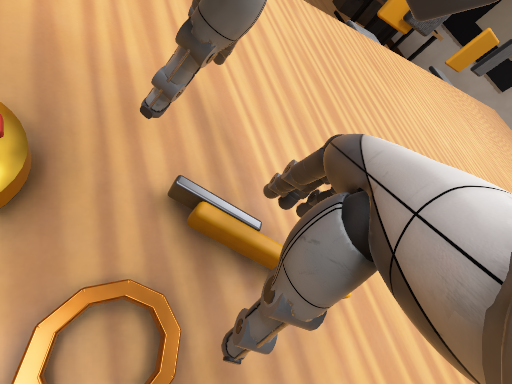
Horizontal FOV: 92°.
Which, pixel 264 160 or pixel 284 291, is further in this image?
pixel 264 160

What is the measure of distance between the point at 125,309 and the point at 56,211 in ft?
0.316

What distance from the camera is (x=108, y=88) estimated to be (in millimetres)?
280

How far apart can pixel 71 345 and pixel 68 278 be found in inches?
1.78

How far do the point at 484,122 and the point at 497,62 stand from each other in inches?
89.70

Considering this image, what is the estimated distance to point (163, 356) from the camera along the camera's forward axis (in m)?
0.181

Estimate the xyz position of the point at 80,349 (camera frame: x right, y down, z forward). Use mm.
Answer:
(-120, 108, 170)

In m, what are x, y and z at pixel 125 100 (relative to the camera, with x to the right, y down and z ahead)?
(-0.149, -0.105, 0.284)

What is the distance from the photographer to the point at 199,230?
0.815 ft

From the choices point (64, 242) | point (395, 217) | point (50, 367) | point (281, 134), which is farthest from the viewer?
point (281, 134)

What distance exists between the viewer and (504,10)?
3.888 metres

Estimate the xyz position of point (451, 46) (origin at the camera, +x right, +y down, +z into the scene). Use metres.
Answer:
(3.548, -2.640, 4.507)

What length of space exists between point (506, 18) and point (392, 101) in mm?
5185

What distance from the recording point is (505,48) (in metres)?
2.939

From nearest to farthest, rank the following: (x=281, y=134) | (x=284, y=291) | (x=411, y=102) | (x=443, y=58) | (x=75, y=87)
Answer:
(x=284, y=291) → (x=75, y=87) → (x=281, y=134) → (x=411, y=102) → (x=443, y=58)

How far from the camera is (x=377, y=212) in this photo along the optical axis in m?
0.073

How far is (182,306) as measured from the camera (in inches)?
8.48

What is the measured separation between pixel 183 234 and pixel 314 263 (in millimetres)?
184

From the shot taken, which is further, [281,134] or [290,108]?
[290,108]

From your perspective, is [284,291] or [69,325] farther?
[69,325]

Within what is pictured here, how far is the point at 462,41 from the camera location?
432.1cm

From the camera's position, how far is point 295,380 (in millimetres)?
236

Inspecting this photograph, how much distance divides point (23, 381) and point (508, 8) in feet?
20.460
